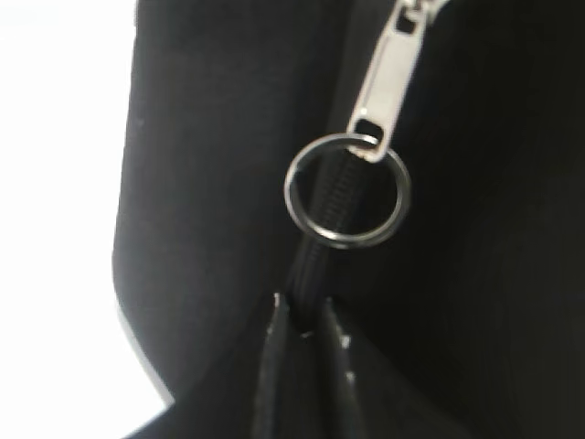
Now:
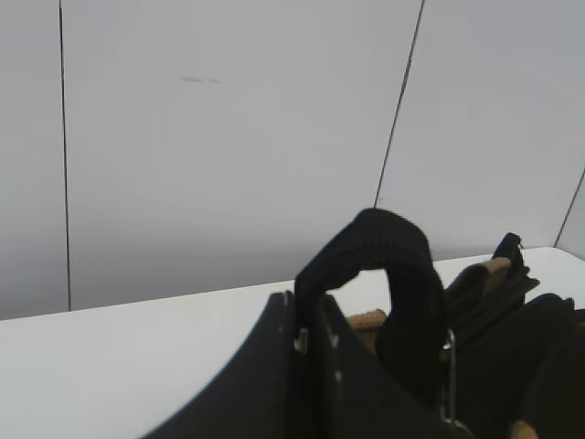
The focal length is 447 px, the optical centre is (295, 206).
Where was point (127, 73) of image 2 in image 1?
out of view
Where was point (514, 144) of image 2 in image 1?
out of view
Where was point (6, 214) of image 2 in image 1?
out of view
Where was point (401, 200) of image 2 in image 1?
out of view
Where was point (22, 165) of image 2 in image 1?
out of view
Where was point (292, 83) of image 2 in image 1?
out of view
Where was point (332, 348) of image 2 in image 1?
on the gripper
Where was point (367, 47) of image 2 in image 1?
out of view
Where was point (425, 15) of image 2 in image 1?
out of view
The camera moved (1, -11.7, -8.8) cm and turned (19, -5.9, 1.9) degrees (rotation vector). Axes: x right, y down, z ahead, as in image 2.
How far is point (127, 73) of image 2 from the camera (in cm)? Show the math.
In image 1: out of view, so can't triangulate
Depth ≈ 44.2 cm
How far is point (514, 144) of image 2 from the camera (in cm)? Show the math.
In image 1: out of view, so can't triangulate
Depth ≈ 66.1 cm
